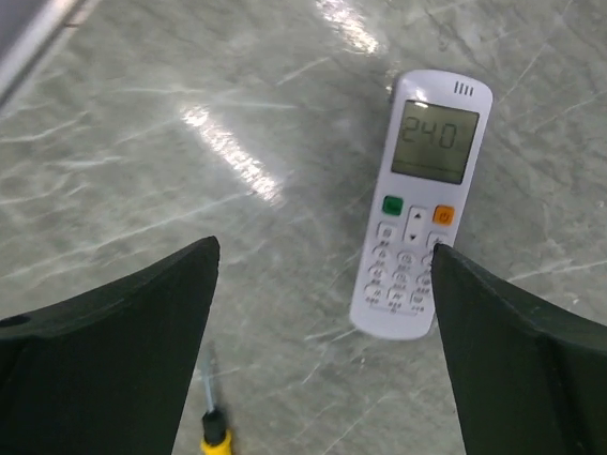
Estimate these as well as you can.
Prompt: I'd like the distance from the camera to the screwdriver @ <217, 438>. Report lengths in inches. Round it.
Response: It's 11 in away.

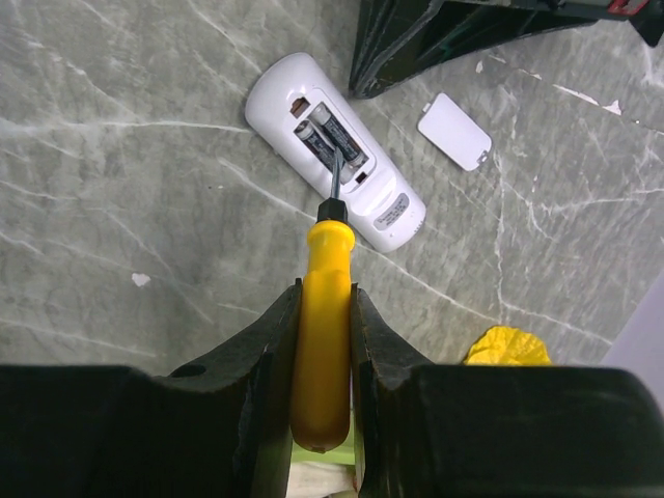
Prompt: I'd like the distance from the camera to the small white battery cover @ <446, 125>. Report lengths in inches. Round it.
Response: It's 10 in away.

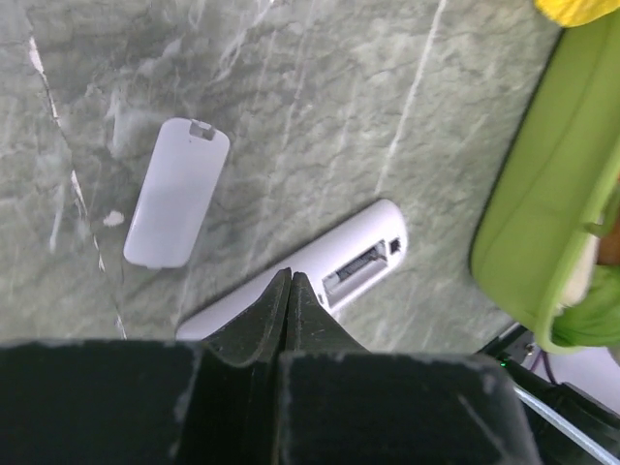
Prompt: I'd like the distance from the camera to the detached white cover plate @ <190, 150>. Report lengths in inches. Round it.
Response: It's 6 in away.

